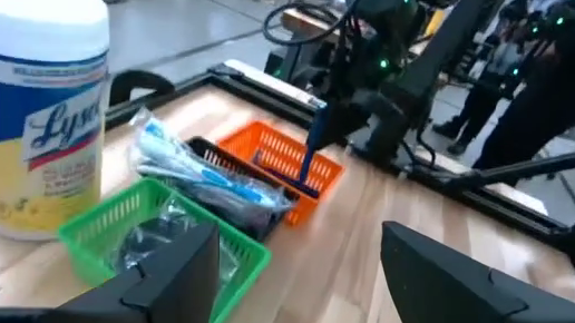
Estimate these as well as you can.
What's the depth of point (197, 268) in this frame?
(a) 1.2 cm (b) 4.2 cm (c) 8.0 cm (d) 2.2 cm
c
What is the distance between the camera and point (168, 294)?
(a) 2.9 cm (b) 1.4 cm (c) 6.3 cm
c
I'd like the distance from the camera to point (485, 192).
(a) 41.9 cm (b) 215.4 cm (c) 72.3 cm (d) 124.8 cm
c
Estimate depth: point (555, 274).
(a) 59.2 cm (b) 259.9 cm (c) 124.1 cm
a
